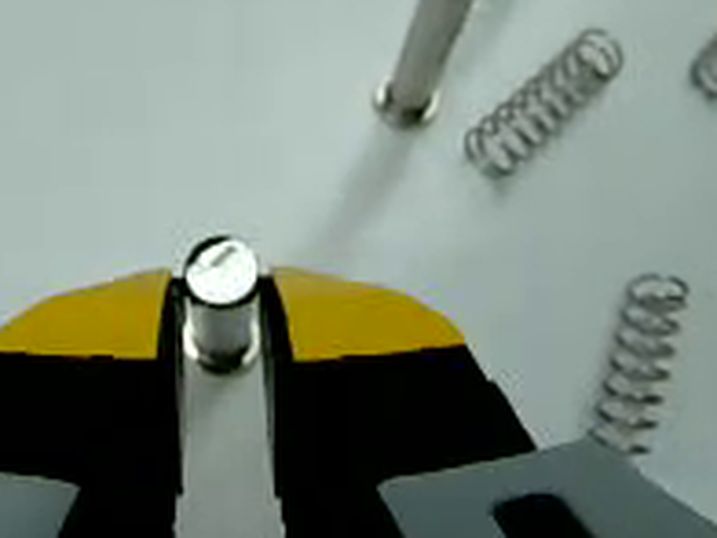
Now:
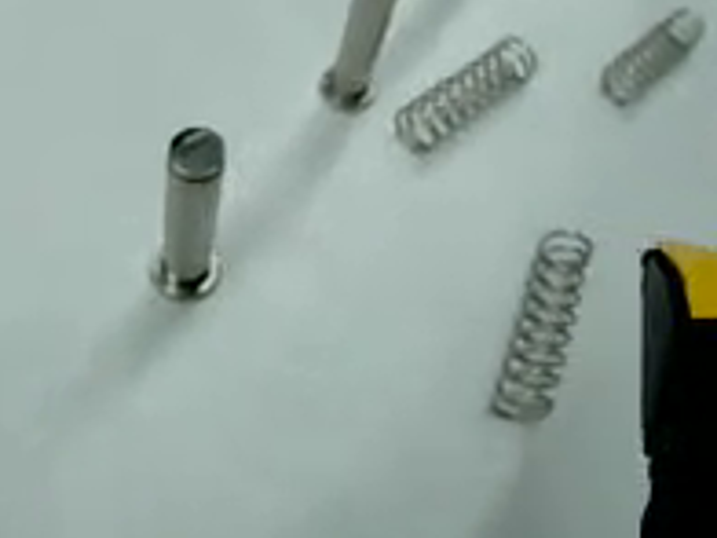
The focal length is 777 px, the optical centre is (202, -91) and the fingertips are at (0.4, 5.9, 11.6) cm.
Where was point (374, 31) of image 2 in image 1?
[440, 41]
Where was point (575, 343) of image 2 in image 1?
[666, 407]
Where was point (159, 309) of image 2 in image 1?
[203, 380]
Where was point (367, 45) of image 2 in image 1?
[431, 56]
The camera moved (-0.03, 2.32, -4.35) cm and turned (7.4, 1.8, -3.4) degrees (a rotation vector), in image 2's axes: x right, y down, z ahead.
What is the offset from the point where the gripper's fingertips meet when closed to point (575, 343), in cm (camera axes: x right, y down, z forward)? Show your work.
Same point in image 1: (666, 407)
Lens distortion: too large to triangulate
Depth by eye ≈ 16.8 cm
Right of the camera ≈ 10.1 cm
Down from the camera ≈ 11.7 cm
From the fingertips = (right, down, depth) - fingertips = (10.1, 11.7, 16.8) - (0.4, 5.9, 11.6) = (9.7, 5.8, 5.2) cm
Between the fingers? no
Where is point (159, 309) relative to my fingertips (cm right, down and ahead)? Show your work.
Same point in image 1: (203, 380)
Lens distortion: too large to triangulate
Depth by eye ≈ 17.7 cm
Right of the camera ≈ -1.1 cm
Down from the camera ≈ 10.1 cm
From the fingertips = (right, down, depth) - fingertips = (-1.1, 10.1, 17.7) - (0.4, 5.9, 11.6) = (-1.5, 4.2, 6.1) cm
Between the fingers? no
